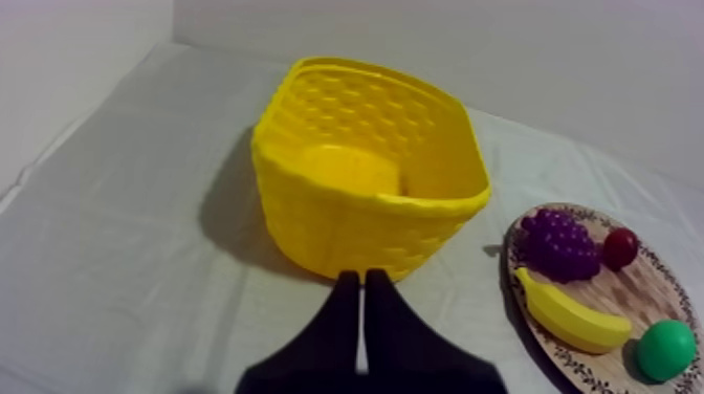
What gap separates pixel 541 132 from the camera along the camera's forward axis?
0.707 metres

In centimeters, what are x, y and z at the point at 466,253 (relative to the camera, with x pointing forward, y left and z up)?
(41.8, -12.2, -5.6)

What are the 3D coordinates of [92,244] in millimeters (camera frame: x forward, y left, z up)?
(311, 235, -40)

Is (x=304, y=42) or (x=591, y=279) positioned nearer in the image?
(x=591, y=279)

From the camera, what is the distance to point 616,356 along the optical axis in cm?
34.1

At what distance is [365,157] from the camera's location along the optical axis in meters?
0.498

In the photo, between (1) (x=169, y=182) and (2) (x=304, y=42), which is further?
(2) (x=304, y=42)

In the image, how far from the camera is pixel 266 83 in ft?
1.964

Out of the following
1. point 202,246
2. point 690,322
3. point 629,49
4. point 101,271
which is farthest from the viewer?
point 629,49

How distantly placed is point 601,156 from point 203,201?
29.05 inches

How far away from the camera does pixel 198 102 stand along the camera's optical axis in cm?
52.2

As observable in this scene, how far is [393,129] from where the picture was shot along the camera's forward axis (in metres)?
0.486

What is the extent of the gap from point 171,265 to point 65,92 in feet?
0.908

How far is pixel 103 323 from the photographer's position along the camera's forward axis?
26.1 centimetres

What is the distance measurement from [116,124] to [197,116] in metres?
0.109

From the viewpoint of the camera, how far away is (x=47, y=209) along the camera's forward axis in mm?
323

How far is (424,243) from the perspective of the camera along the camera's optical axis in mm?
311

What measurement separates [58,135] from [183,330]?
1.036 feet

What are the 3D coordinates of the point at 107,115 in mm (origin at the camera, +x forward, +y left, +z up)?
(455, 322, 111)

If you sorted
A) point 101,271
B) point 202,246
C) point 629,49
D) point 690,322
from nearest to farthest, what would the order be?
point 101,271 → point 202,246 → point 690,322 → point 629,49

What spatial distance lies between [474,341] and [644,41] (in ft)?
2.181

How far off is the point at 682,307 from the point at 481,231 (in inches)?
13.11
